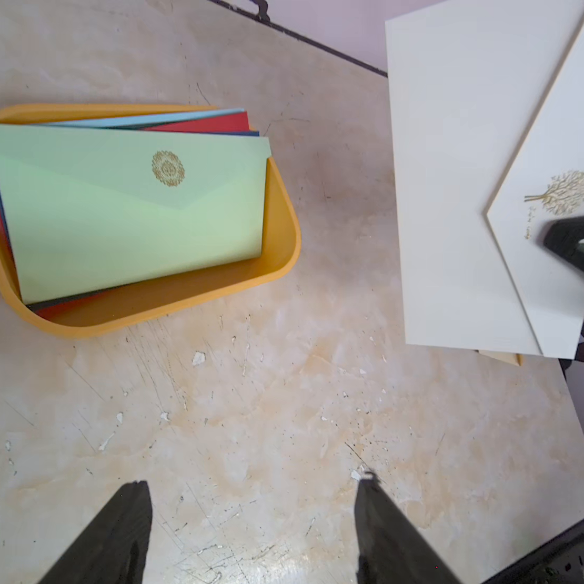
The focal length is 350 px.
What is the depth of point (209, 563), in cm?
28.0
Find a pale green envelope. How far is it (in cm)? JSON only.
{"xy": [127, 207], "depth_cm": 25.9}
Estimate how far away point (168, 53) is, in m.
0.408
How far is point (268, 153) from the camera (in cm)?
33.7
